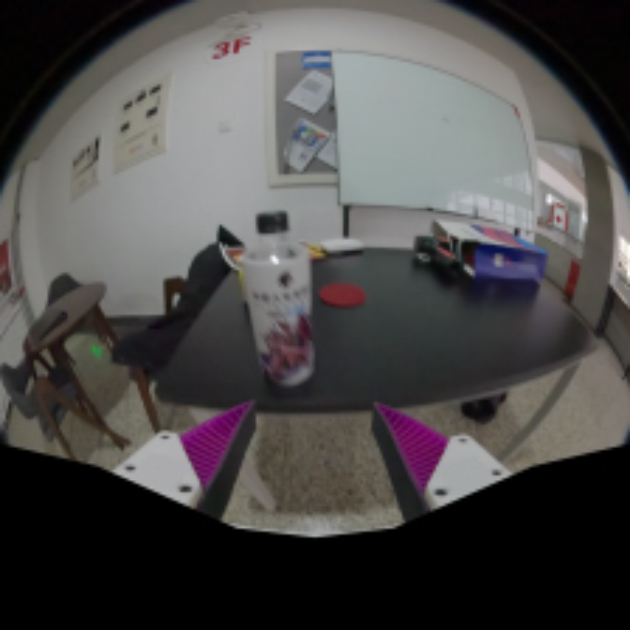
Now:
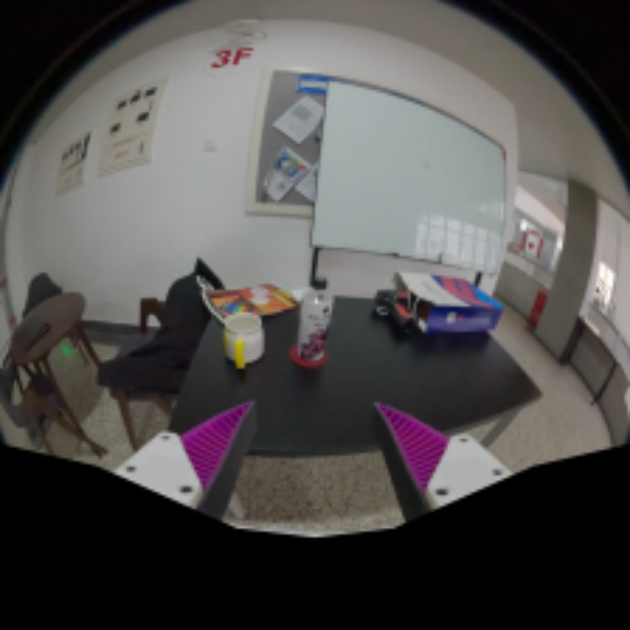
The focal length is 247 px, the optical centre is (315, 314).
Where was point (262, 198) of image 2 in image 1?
[285, 170]
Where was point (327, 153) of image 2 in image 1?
[343, 113]
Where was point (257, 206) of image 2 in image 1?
[280, 179]
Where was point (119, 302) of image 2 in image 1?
[146, 292]
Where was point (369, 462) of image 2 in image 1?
hidden
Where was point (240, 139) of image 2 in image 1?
[254, 117]
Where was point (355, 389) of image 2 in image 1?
[403, 326]
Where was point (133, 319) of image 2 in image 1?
[159, 306]
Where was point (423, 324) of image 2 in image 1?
[469, 269]
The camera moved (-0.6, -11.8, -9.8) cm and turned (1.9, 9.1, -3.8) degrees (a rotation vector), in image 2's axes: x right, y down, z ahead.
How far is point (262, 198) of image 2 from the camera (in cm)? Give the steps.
In image 1: (285, 170)
Lens distortion: too large to triangulate
Depth ≈ 133.9 cm
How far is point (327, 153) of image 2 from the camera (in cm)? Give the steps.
In image 1: (343, 113)
Lens distortion: too large to triangulate
Depth ≈ 93.6 cm
